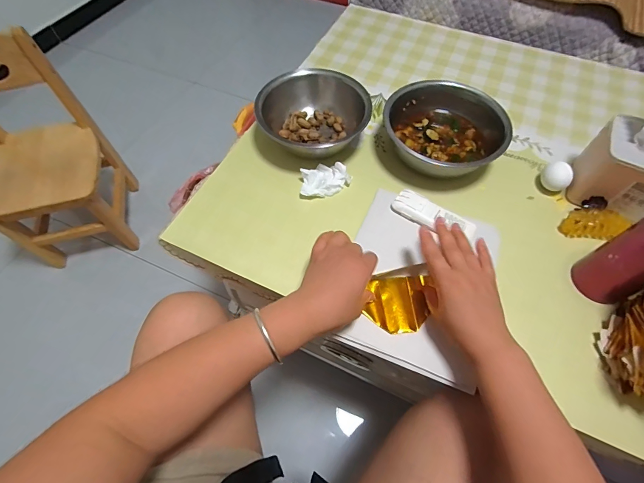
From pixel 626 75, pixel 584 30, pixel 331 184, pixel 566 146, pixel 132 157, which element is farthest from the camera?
pixel 132 157

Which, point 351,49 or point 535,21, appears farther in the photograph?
point 535,21

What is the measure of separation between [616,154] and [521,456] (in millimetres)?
410

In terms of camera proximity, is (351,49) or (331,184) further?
(351,49)

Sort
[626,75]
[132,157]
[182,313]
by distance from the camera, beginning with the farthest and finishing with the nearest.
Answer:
[132,157] → [626,75] → [182,313]

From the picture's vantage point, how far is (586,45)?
1.03 m

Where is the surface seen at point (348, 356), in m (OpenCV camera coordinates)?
(0.054, 0.233, 0.671)

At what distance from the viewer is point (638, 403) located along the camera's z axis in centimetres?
38.2

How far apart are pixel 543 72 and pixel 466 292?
0.62 m

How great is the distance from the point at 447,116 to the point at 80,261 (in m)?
1.15

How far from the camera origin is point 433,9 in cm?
114.9

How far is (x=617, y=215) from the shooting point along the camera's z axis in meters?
0.48

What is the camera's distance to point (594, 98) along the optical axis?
66.1cm

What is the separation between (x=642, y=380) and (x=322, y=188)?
0.46 m

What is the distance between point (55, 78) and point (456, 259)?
106.6cm

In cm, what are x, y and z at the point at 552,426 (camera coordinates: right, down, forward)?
(20.4, 16.4, 29.6)

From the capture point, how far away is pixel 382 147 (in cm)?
60.8

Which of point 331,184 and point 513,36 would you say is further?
point 513,36

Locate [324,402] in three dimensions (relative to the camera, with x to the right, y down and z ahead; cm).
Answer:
(0.8, 48.5, 100.3)

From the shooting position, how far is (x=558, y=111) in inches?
25.49

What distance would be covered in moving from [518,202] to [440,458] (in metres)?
0.40

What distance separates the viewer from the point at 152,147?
133.2cm

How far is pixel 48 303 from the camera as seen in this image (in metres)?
1.04
